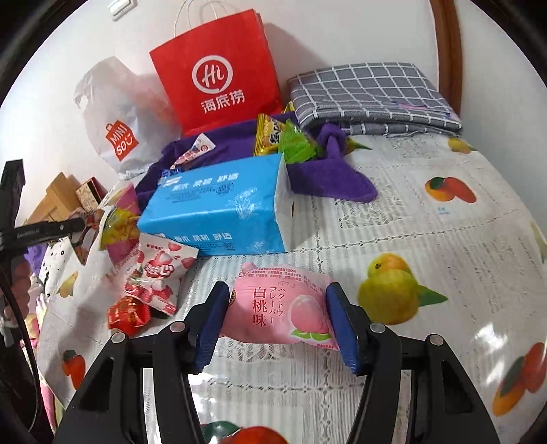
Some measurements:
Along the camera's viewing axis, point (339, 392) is 0.105 m out.
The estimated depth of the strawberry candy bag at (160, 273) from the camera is 0.176 m.
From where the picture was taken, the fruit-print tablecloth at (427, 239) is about 0.164 m away.
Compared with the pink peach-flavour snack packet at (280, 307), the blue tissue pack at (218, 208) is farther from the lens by 0.066 m.
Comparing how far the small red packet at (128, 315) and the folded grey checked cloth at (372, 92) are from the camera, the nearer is the small red packet.
